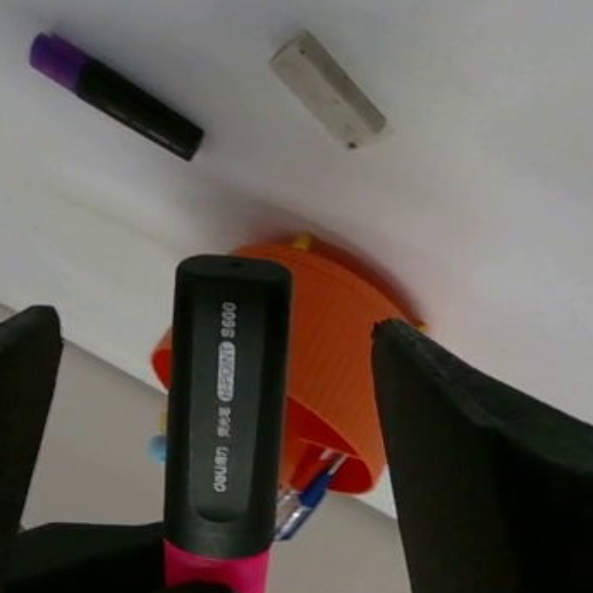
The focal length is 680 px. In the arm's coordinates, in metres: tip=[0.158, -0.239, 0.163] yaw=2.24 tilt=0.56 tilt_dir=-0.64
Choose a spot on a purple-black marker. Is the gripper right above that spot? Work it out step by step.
Purple-black marker: pixel (90, 79)
Where the gripper would land: (213, 325)
Gap right in the image ≈ -0.171 m
Gap up in the image ≈ -0.123 m (measured in the arm's xy plane; from this camera angle, the point appears above the landing spot)
Image right, in the arm's axes = (cos(yaw), sin(yaw)) = (cos(2.24), sin(2.24)) = (-0.620, 0.784)
Image up, in the arm's axes = (-sin(yaw), cos(yaw)) = (-0.784, -0.620)
Move = gap right × image right + gap up × image up = -0.171 × (-0.620, 0.784) + (-0.123) × (-0.784, -0.620) = (0.202, -0.058) m
New position = tip + move = (0.158, -0.239) + (0.202, -0.058) = (0.360, -0.297) m
Distance to move = √(0.202² + (-0.058)²) = 0.210 m
Lined up (within 0.02 m)? 0.210 ≥ 0.02, so no
